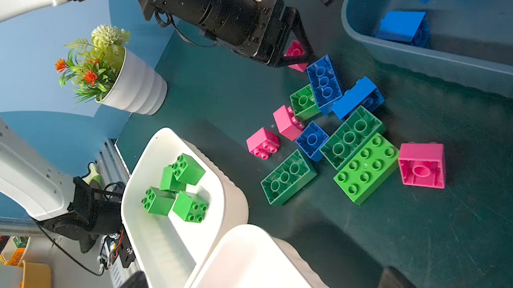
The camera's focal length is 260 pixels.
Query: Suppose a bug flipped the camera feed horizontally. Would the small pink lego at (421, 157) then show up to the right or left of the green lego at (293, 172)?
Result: Left
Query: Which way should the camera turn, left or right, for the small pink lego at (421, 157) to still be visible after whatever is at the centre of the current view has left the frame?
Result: Right
